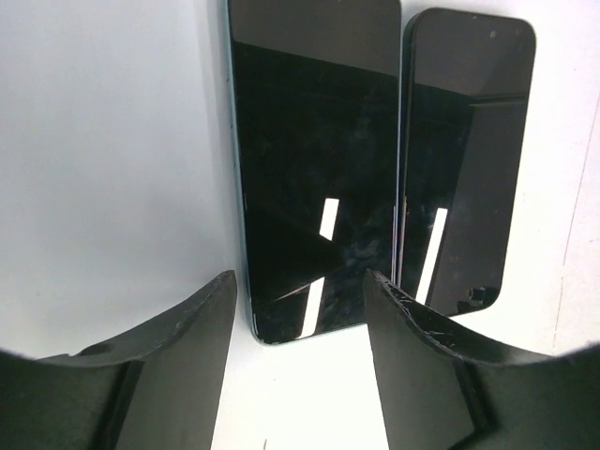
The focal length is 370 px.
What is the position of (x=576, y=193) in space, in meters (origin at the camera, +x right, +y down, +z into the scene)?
(0.170, -0.022, 0.226)

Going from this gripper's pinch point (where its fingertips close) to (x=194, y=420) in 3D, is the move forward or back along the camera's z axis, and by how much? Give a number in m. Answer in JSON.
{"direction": "back", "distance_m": 0.056}

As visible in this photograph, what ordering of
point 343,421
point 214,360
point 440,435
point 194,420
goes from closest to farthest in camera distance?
point 440,435
point 194,420
point 214,360
point 343,421

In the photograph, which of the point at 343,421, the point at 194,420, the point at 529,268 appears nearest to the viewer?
the point at 194,420

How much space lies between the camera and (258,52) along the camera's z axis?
5.24 inches

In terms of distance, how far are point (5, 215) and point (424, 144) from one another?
16.8cm

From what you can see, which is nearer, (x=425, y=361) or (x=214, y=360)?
(x=425, y=361)

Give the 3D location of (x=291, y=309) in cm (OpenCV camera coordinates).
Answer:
(-0.5, 3.6, 16.2)

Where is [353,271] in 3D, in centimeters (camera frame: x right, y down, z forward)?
(2.3, 2.0, 16.9)

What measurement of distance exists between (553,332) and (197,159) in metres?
0.258

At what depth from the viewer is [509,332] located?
0.759 ft

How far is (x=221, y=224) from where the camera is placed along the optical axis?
0.490 ft

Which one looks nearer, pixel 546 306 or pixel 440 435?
pixel 440 435

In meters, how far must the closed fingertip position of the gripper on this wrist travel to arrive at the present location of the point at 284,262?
0.009

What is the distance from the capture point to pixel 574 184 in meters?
0.224

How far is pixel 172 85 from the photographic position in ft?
0.433

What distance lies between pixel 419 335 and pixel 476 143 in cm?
13.4

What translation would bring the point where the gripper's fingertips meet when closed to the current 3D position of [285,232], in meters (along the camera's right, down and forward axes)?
(-0.006, -0.016, 0.004)

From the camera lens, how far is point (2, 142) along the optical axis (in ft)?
0.385

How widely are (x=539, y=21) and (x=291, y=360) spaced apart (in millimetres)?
213

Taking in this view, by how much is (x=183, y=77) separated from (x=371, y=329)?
0.375ft

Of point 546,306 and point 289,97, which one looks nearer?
point 289,97

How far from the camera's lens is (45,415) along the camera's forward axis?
0.045 m

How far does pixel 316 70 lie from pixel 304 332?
0.367 feet

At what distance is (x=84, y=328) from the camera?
13.8 centimetres

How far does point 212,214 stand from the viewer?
14.7cm

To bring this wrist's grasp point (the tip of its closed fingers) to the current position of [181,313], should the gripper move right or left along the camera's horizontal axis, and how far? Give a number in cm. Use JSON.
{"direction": "left", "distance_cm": 3.1}
